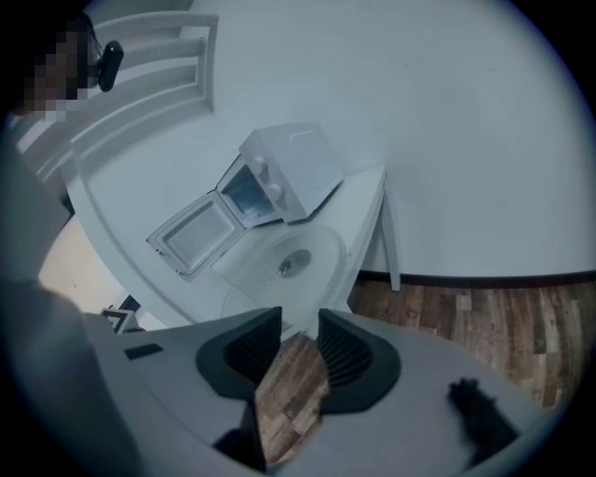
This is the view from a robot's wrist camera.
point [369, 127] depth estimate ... 39.0 centimeters
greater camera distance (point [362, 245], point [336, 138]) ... Point [336, 138]
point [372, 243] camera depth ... 72.9 centimeters
